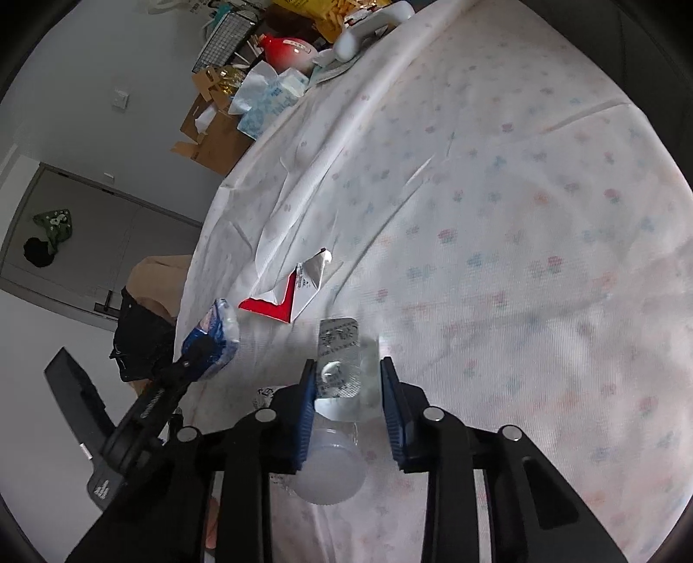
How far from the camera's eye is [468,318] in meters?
0.109

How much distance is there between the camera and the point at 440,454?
60 millimetres

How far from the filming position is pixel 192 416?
0.326 m

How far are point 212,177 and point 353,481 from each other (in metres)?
1.553

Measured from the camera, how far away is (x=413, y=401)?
0.290 feet

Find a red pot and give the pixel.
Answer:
(287, 52)

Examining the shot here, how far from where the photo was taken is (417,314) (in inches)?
5.03

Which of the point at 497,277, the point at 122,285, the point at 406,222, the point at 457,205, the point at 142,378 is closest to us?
the point at 497,277

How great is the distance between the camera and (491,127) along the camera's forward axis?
118 mm

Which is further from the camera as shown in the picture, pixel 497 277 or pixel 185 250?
pixel 185 250

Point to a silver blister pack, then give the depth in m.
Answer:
(338, 354), 0.119 m

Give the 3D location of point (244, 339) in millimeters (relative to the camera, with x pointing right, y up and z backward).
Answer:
(-101, -42, -249)

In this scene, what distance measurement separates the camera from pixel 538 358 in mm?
83

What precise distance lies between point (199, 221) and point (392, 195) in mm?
1919

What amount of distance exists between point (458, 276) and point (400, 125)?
13.6 cm

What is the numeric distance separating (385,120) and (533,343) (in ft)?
0.661

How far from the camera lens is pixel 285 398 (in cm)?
9.3

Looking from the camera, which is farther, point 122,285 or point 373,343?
point 122,285

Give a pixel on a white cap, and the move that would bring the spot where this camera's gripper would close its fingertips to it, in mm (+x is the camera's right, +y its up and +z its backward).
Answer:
(328, 472), offset (-8, -30, 44)

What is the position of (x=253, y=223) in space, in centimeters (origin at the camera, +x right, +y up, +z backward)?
(-11.7, 9.2, -30.9)

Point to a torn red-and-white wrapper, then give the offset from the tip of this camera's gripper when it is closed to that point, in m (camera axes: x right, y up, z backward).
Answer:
[299, 295], offset (-0.035, 0.038, -0.062)
